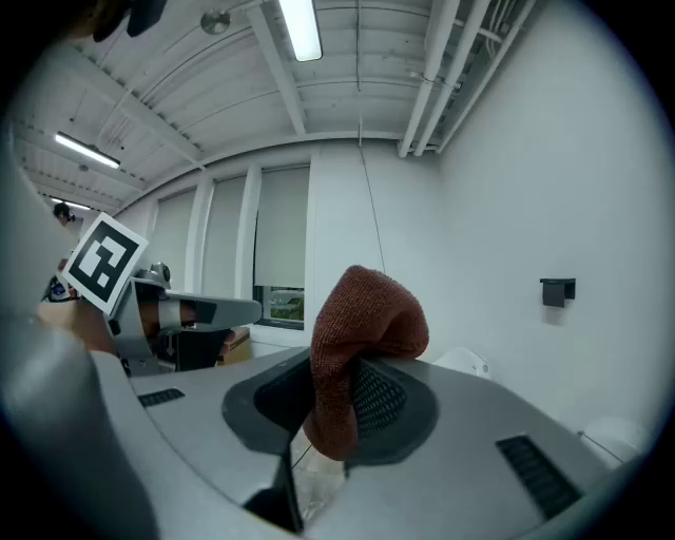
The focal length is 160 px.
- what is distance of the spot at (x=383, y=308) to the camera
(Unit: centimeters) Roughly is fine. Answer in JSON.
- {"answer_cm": 8}
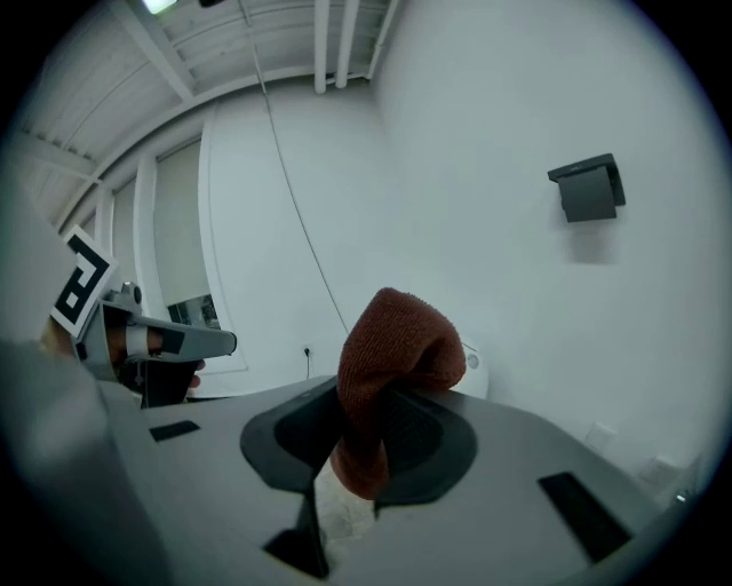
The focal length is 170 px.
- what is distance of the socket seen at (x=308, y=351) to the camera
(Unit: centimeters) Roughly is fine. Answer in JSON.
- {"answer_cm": 122}
